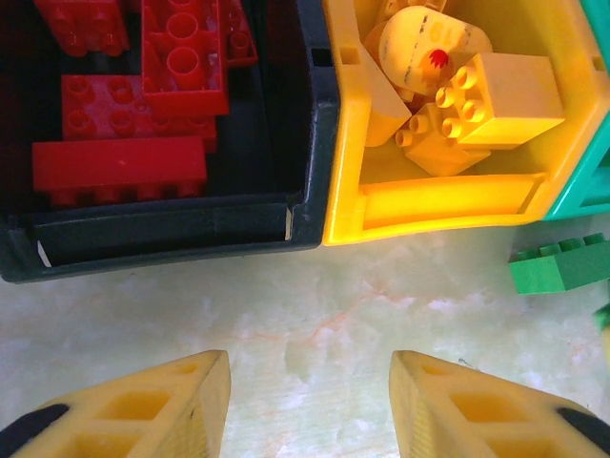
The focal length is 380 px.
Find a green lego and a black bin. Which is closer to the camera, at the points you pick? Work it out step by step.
Green lego: at (568, 264), depth ≈ 19.1 cm
Black bin: at (263, 204), depth ≈ 14.6 cm
Compare the depths: 14.6 < 19.1
Answer: black bin
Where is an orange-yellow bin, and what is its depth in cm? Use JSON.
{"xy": [382, 196], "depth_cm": 15.8}
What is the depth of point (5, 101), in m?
0.13
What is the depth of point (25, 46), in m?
0.15
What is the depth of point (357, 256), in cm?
19.9
